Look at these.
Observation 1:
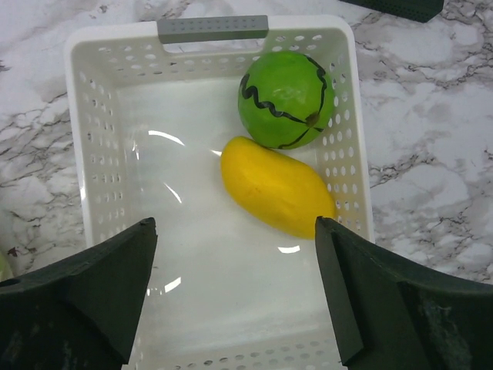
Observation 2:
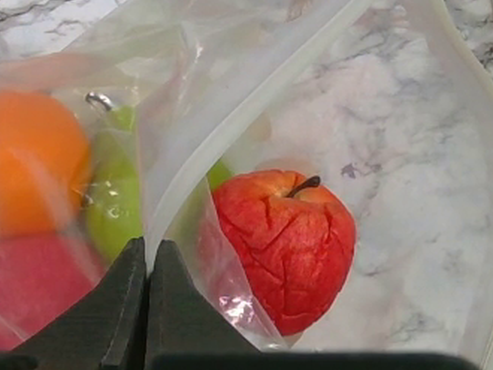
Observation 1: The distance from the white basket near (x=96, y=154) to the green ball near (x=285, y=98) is 0.148 m.
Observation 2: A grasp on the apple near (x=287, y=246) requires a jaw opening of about 0.049 m.
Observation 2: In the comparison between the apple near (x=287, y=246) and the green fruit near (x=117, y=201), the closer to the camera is the apple.
